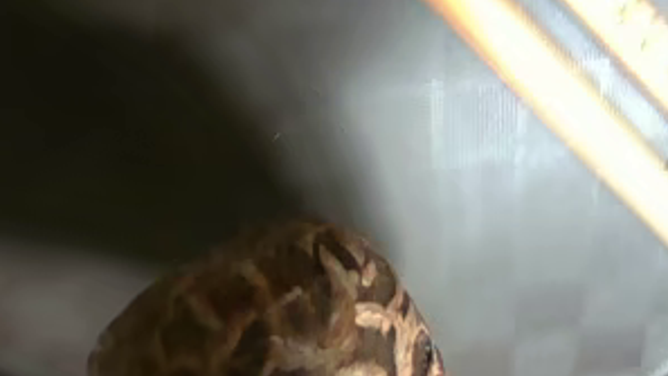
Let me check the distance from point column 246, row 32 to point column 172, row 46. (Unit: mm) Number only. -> 11
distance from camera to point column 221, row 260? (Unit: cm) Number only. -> 9.1
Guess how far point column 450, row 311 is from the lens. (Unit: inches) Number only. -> 5.1
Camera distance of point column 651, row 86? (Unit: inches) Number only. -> 4.2
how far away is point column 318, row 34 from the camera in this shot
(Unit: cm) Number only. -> 10.4
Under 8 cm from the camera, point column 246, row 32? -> No.
